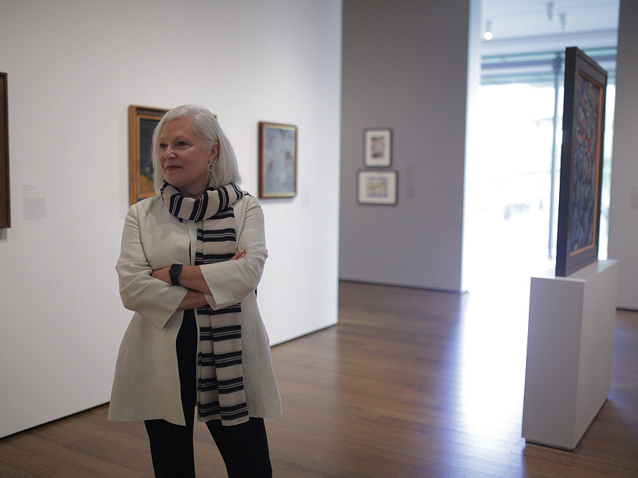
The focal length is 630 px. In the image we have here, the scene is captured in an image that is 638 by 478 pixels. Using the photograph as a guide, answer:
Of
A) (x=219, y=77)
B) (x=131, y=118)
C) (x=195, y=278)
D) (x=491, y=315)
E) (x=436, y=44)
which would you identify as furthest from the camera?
(x=436, y=44)

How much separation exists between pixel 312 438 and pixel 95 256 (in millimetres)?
1777

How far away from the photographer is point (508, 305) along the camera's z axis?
25.5 ft

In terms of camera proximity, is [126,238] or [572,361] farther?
[572,361]

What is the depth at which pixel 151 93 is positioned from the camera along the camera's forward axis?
4.37 meters

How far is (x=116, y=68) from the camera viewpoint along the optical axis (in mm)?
4089

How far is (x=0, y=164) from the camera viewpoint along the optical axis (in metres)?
3.44

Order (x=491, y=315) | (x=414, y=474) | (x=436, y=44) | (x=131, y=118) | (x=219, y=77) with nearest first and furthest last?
1. (x=414, y=474)
2. (x=131, y=118)
3. (x=219, y=77)
4. (x=491, y=315)
5. (x=436, y=44)

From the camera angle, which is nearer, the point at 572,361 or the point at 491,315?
the point at 572,361

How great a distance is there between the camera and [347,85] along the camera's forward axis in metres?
9.18

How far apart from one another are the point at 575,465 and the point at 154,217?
2.63 metres

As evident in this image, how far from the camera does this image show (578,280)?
11.4 feet

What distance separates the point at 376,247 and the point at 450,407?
5016 mm

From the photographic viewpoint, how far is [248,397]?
2.13 meters

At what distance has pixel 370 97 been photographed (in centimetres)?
899

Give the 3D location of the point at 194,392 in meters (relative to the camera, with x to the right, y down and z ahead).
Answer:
(-0.42, 0.52, 2.12)

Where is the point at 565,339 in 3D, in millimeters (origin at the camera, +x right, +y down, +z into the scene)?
(1408, 572, 3540)

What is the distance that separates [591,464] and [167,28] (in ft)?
12.8

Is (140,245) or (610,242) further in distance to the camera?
(610,242)

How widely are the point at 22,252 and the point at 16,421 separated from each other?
3.21 feet

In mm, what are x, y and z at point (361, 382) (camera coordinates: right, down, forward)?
(320, 1089, 4751)

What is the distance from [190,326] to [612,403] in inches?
136

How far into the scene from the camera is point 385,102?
887 centimetres
